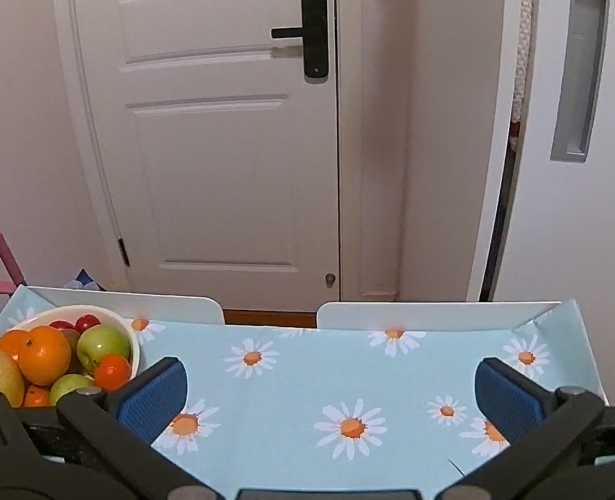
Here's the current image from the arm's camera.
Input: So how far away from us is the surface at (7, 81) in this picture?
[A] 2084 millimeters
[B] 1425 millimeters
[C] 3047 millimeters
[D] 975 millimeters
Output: [D]
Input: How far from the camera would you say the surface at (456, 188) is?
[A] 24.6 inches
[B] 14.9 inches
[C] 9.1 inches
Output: [A]
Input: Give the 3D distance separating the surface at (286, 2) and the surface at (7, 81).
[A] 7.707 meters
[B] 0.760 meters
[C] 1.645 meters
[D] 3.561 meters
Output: [B]
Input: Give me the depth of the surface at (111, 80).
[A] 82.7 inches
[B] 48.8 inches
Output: [B]
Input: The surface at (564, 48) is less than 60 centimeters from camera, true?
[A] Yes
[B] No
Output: [A]
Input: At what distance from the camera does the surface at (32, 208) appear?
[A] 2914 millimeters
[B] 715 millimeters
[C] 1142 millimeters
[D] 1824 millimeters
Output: [C]
